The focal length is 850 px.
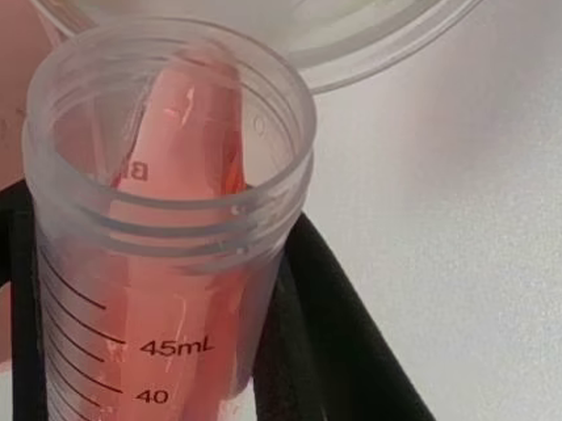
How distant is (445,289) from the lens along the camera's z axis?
10.04 inches

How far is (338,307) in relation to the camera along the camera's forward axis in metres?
0.10

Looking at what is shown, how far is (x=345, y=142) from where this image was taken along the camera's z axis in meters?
0.24

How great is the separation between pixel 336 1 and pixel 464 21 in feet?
0.10

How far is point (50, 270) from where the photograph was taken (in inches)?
4.08

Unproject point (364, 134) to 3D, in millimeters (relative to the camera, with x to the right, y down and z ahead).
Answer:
(21, -20, 240)

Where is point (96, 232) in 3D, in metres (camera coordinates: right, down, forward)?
(-0.021, 0.002, 0.094)

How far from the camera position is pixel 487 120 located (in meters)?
0.23

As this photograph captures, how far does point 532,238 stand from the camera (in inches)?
9.42

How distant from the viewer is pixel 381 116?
0.24 meters

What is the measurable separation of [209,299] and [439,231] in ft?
0.51

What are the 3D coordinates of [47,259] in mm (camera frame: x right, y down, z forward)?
(-29, 6, 104)

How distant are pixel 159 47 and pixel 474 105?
0.417 ft

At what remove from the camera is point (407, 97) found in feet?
0.76

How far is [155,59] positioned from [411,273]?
0.15m

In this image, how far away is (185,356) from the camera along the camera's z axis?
0.345ft
